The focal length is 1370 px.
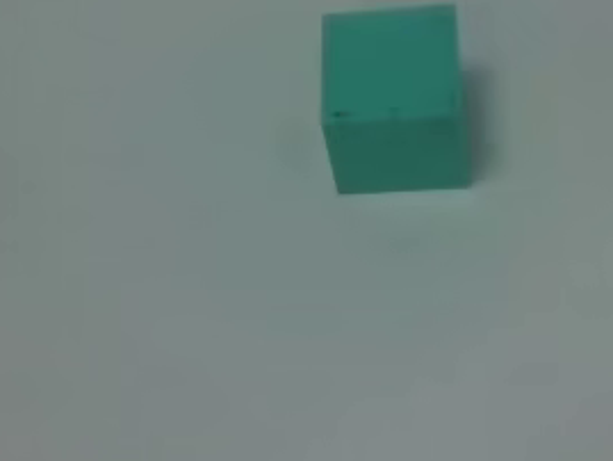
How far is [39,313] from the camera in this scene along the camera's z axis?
0.412 m

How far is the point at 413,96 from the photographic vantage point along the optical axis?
0.390 m

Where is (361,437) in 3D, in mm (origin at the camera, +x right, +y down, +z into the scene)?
(15, 55, 375)

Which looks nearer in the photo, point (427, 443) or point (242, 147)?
point (427, 443)

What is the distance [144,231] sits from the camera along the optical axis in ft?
1.387

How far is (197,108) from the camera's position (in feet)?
1.463

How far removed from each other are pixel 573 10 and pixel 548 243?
0.290ft

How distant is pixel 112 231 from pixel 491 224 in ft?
0.379

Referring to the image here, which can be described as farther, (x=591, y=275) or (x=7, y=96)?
(x=7, y=96)

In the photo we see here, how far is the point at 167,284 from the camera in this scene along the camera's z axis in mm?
411

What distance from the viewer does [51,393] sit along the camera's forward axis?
0.397 metres

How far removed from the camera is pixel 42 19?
1.569 feet

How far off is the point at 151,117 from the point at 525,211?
0.126 metres

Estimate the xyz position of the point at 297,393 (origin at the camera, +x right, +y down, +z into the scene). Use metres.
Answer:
(-0.003, 0.045, 0.385)

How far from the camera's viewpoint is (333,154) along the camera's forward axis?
0.402 m

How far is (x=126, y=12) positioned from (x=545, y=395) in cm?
20.1

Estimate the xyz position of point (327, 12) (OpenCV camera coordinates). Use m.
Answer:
(0.007, -0.073, 0.460)

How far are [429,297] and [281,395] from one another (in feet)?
0.166

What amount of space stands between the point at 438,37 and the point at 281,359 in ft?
0.340

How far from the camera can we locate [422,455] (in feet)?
1.212

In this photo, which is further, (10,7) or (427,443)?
(10,7)
